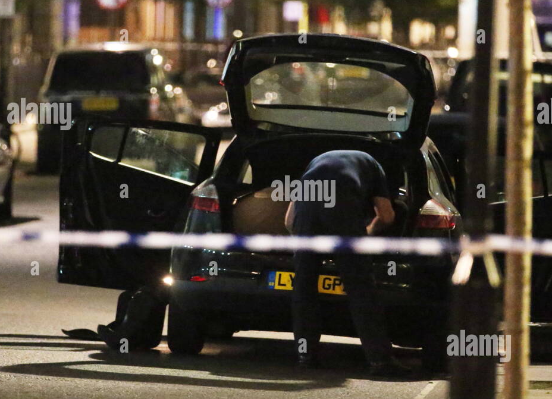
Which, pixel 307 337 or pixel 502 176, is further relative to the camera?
pixel 502 176

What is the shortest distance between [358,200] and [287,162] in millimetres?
912

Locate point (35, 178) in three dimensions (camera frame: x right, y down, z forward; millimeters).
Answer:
(-3983, -354, 26142)

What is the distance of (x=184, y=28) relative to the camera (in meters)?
63.6

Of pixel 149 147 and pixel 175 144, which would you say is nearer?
pixel 149 147

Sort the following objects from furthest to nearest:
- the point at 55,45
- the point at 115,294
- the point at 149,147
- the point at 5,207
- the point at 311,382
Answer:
the point at 55,45, the point at 5,207, the point at 115,294, the point at 149,147, the point at 311,382

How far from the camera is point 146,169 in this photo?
1095cm

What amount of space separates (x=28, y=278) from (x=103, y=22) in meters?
44.5

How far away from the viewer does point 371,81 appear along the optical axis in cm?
1290

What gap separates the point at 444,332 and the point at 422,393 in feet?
2.70

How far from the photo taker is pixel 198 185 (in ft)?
34.3

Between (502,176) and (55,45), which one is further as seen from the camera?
(55,45)

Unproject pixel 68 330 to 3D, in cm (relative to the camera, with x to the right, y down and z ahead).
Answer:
(-143, 91, 1087)

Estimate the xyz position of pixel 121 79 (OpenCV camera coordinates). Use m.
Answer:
(-2.51, -1.95, 25.71)

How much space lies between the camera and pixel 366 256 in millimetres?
9317

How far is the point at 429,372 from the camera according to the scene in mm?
9683

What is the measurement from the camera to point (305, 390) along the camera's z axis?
29.2ft

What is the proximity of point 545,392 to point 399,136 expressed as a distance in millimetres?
2186

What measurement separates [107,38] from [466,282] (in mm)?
52997

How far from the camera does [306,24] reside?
210ft

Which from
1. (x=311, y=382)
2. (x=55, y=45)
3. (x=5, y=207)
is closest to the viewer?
(x=311, y=382)

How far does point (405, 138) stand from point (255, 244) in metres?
2.55

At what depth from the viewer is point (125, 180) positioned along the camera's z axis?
1069 cm
